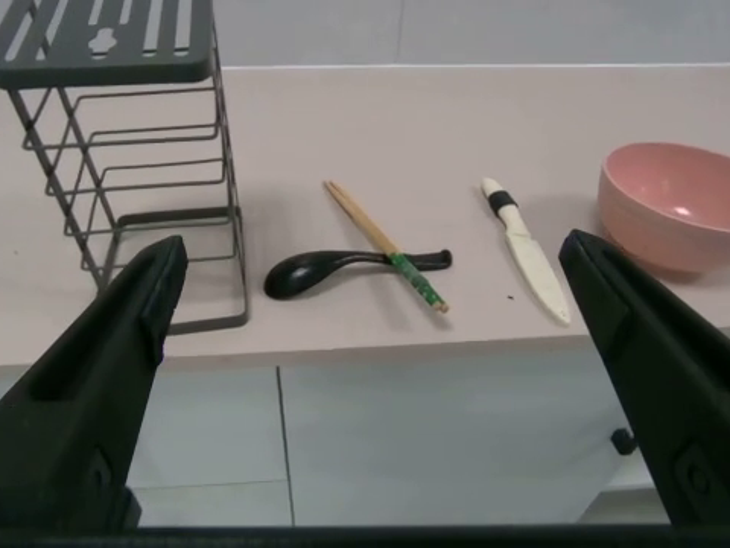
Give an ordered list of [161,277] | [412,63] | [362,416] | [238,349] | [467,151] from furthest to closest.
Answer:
[412,63] > [467,151] > [362,416] > [238,349] > [161,277]

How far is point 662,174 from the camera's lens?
1.615ft

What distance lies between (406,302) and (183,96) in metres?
0.502

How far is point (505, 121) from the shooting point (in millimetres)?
679

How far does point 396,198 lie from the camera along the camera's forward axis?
1.704ft

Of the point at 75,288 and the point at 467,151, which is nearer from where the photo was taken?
the point at 75,288

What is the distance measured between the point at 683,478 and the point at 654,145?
484 millimetres

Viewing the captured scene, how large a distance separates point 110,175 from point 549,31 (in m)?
0.709

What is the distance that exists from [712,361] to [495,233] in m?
0.399

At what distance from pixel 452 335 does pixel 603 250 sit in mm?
265

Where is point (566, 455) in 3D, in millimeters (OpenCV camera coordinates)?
(219, 199, 546)

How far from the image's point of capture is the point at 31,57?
0.243m

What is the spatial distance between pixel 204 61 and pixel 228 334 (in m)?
0.196

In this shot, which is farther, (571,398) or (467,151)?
(467,151)

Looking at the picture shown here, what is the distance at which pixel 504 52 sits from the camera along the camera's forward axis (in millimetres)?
835

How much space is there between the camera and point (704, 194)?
48.1 centimetres

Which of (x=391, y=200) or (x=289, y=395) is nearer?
(x=289, y=395)

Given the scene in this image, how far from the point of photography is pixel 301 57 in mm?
798

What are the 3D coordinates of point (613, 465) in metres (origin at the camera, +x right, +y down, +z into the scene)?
(0.286, 0.221, 0.578)

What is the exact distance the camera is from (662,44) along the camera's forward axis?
0.864 metres

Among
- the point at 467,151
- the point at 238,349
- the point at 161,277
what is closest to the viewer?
the point at 161,277

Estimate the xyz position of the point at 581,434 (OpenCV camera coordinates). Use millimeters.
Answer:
(222, 165, 515)

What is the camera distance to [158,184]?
20.06 inches
